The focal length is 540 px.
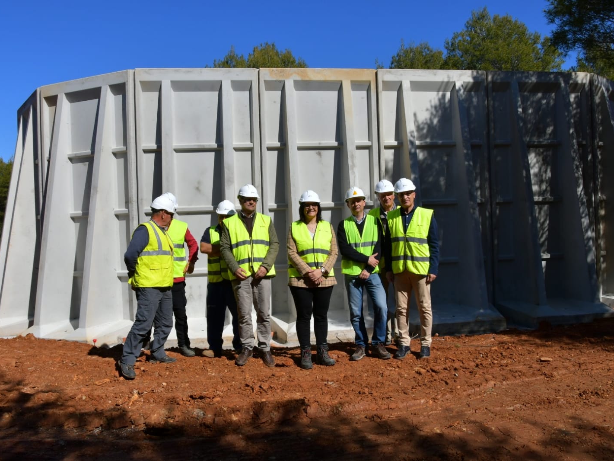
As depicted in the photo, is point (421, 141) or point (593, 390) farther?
point (421, 141)

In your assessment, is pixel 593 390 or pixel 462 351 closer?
pixel 593 390

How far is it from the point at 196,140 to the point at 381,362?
458cm

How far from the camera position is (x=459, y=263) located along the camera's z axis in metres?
9.13

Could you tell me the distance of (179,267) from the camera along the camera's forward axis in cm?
677

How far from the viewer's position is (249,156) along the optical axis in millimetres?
8703

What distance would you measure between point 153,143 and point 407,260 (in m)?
4.56

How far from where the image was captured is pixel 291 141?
8623 mm

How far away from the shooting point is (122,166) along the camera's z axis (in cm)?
869

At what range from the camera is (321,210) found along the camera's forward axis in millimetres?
8604

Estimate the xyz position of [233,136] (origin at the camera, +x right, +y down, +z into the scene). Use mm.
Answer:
(-1170, -1506, 8654)

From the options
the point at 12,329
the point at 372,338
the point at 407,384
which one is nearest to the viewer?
the point at 407,384

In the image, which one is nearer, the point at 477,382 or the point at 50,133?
the point at 477,382

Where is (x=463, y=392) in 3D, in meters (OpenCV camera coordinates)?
(1.58, 1.63, 5.47)

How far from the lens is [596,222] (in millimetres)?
9788

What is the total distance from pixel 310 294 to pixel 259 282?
2.07 ft

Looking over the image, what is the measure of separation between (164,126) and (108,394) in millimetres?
4468

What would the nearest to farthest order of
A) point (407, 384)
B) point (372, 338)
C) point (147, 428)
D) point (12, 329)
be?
1. point (147, 428)
2. point (407, 384)
3. point (372, 338)
4. point (12, 329)

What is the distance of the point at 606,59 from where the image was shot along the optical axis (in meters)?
10.0

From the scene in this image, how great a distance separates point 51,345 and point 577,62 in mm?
11615

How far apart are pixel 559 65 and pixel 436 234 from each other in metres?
29.5

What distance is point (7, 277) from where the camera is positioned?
9.47 m

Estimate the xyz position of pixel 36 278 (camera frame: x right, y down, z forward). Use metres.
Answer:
(-4.85, 0.86, 9.68)
